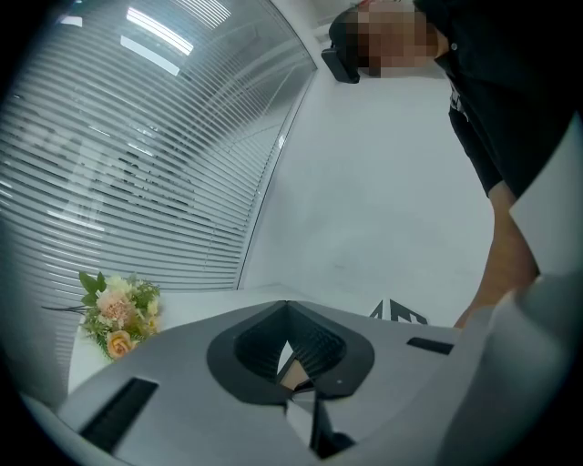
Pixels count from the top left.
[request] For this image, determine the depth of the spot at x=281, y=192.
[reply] Around 28.2 inches.
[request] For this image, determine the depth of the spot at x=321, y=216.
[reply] Around 27.3 inches.
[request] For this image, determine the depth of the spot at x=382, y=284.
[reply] Around 20.8 inches.
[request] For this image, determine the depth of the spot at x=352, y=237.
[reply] Around 24.2 inches.
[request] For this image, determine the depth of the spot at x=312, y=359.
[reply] Around 2.8 inches.
